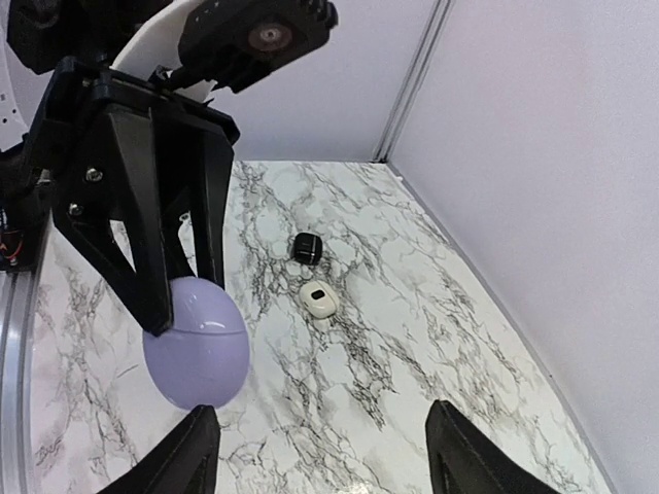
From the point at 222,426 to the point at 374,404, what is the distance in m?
0.177

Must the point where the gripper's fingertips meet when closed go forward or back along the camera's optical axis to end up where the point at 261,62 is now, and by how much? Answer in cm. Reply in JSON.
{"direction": "forward", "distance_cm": 2.6}

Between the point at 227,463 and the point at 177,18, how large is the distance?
0.360m

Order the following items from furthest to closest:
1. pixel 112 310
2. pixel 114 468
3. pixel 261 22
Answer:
pixel 112 310 > pixel 114 468 > pixel 261 22

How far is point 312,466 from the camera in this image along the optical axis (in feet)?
1.044

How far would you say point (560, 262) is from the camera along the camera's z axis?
1.617 ft

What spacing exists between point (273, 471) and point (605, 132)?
63.1 centimetres

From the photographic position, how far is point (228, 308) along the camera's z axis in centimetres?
11.3

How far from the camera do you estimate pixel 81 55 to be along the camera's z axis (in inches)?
6.04

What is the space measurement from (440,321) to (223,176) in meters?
0.455

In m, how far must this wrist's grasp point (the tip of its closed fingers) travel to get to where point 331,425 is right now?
0.304

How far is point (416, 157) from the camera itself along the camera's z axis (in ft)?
2.622

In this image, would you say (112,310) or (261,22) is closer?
(261,22)

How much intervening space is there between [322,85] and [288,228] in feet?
1.130

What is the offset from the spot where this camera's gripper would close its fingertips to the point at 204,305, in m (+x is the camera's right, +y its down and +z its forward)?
(-0.039, -0.032, 0.016)

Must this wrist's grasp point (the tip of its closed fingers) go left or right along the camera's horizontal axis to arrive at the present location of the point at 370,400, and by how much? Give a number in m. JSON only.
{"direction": "right", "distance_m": 0.058}

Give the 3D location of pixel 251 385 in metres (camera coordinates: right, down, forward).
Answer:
(-0.077, 0.157, 0.370)

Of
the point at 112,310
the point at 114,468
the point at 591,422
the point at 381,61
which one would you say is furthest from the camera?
the point at 381,61

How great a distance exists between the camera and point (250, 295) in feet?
1.507

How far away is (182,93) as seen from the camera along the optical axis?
147mm

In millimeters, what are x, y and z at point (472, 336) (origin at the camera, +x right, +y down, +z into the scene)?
(237, 143, 511)

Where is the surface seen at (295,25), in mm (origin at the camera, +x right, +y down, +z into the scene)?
(-9, -75, 105)

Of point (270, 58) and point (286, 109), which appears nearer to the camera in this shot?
point (270, 58)

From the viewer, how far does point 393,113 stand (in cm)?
82.0

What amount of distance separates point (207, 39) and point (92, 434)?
1.195ft

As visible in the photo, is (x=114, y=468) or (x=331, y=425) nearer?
(x=114, y=468)

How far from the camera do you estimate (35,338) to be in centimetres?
31.5
